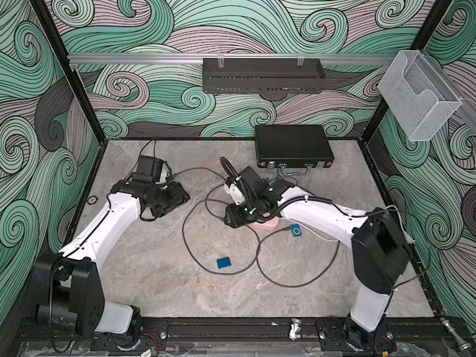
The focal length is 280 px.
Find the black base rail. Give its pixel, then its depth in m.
(322, 334), 0.740 m
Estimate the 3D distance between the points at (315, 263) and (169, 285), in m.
0.463
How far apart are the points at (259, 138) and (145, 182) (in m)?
0.643
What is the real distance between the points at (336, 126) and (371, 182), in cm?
29.9
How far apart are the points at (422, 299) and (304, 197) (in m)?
0.589
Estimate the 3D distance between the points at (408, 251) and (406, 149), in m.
0.655
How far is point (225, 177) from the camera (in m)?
1.104
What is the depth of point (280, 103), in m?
1.148
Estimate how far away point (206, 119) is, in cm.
119.9
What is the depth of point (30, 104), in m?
0.816
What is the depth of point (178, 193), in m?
0.764
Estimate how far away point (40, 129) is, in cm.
86.8
